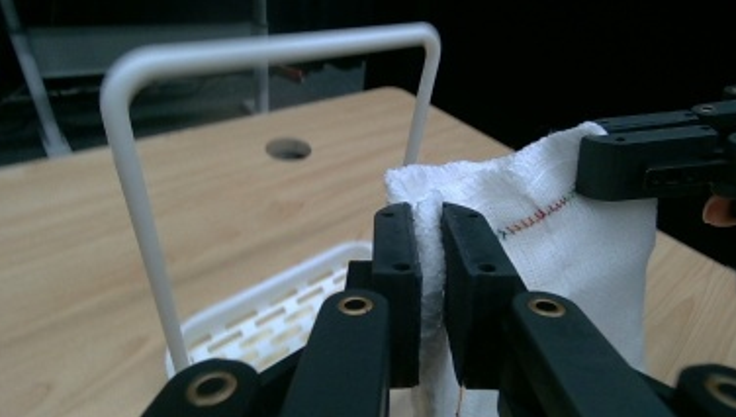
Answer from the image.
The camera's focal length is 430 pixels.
**Question:** Which of the two, the surface at (318,16) or the surface at (188,108), is further from the camera?
**Answer:** surface at (318,16)

**Question:** Which one is closer up, the surface at (75,14) or the surface at (243,202)?
**Answer:** surface at (243,202)

**Question:** Find the depth of the surface at (408,73). Give it in meters. Digits only.
**Answer:** 1.43

**Question:** Can you measure the surface at (243,202) to the surface at (318,16)? Give it in meters. Digits only.
**Answer:** 2.15

**Question:** Where along the depth axis is the surface at (171,128), counting from the camera? Give it in meters. Digits only.
**Answer:** 1.69

**Question:** What's the distance to the surface at (38,122) from the camera position? Give it in meters. Digits only.
**Answer:** 1.59

**Question:** Measure the surface at (188,108) to the surface at (75,14), straight line. Give it in meters. Digits only.
**Answer:** 0.48

